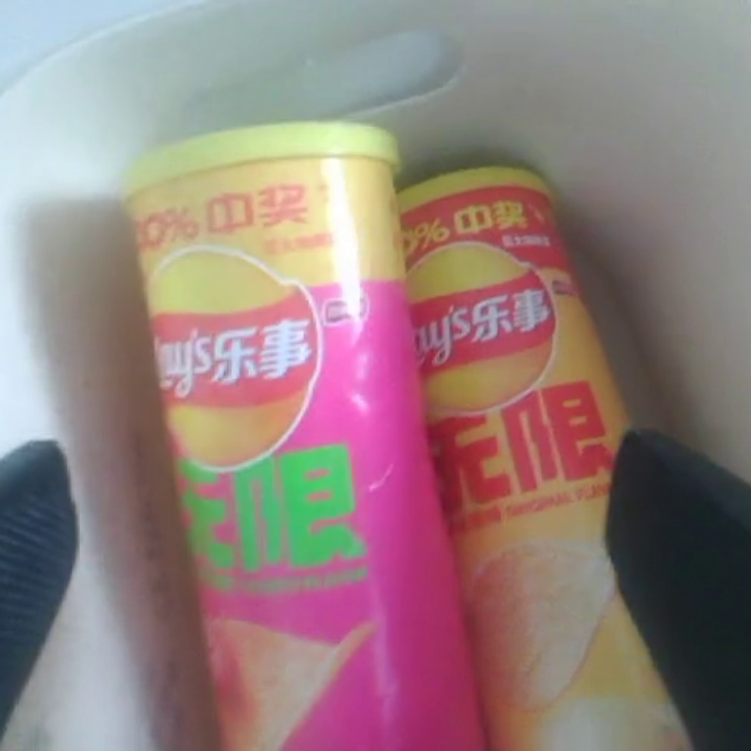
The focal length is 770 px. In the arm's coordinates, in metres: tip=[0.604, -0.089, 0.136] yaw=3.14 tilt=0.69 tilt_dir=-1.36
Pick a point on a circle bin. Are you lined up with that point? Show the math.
Circle bin: at (681, 125)
Where the gripper would land, going straight down: (388, 558)
Error right in the image ≈ 0.070 m
Error up in the image ≈ 0.093 m
Image right, in the arm's axes = (cos(yaw), sin(yaw)) = (cos(3.14), sin(3.14)) = (-1.000, 0.002)
Image up, in the arm's axes = (-sin(yaw), cos(yaw)) = (-0.002, -1.000)
Move = error right × image right + error up × image up = 0.070 × (-1.000, 0.002) + 0.093 × (-0.002, -1.000) = (-0.070, -0.093) m
Target = tip + move = (0.604, -0.089) + (-0.070, -0.093) = (0.534, -0.182) m
Length of the move = √((-0.070)² + (-0.093)²) = 0.116 m
Lined up (within 0.02 m)? 0.116 ≥ 0.02, so no
